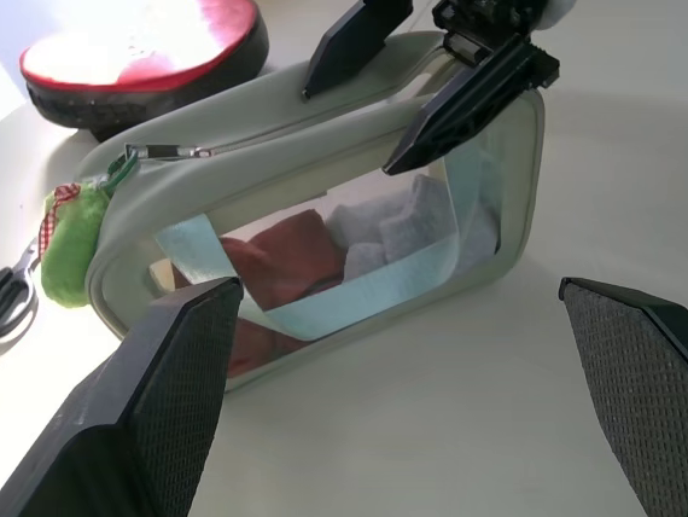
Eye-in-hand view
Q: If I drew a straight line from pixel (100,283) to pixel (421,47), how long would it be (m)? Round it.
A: 0.20 m
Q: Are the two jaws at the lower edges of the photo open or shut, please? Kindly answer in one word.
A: Open
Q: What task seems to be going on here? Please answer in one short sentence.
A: Robot grippers seem to be handling a zippered pouch.
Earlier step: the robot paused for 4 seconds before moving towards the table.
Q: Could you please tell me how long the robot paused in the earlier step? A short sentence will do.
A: The robot paused for 4 seconds.
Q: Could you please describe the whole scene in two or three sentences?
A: A grey-green pouch with a clear window sits on a pale surface, with reddish-brown and grey soft items visible inside and a green plush charm attached at one end. A second black gripper reaches in at the top of the pouch, while the jaws of the camera's own gripper frame the lower part of the view. A red and black object and part of a pair of scissors are also visible on the left.
